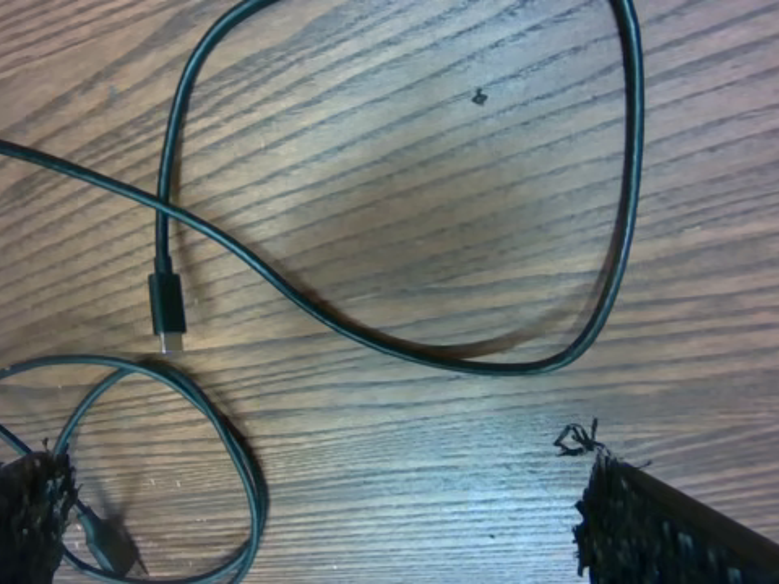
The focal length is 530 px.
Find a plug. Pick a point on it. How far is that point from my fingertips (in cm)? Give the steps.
Where the fingertips would meet: at (331, 482), depth ~ 9.5 cm
Plug: at (166, 284), depth ~ 20.3 cm
Ahead = object depth - fingertip depth = 20.3 - 9.5 = 10.8 cm
Right of the fingertips ~ -6.4 cm
Down from the fingertips ~ -3.7 cm
Straight-line distance = sqrt(ahead**2 + right**2 + down**2) = sqrt(10.8**2 + (-6.4)**2 + (-3.7)**2) = 13.1 cm
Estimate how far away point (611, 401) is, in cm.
19.0
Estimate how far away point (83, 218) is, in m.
0.22
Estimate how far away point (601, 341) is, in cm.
18.6
